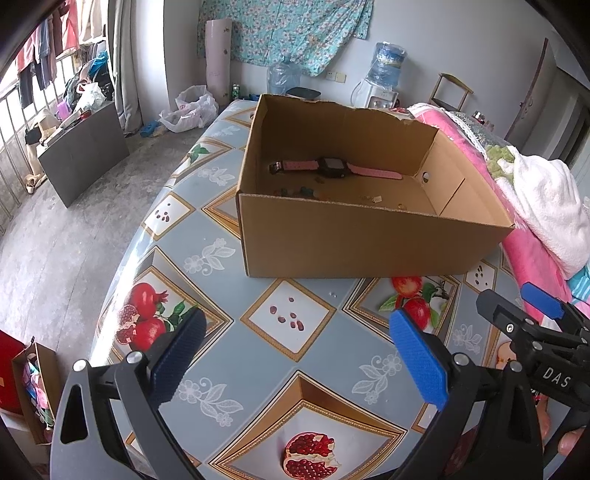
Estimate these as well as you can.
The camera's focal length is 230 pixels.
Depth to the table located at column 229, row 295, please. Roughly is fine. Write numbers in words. Twenty-two centimetres
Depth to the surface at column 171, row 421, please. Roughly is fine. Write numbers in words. Fourteen centimetres
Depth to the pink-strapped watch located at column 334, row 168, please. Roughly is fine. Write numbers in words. Thirty-two centimetres
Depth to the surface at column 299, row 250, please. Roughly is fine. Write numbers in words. Nineteen centimetres
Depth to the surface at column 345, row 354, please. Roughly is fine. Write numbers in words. Nineteen centimetres
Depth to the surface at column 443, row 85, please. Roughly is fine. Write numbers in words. One hundred thirty-two centimetres
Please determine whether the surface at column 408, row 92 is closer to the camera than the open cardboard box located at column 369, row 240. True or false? False
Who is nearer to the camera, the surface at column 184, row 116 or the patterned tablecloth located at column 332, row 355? The patterned tablecloth located at column 332, row 355
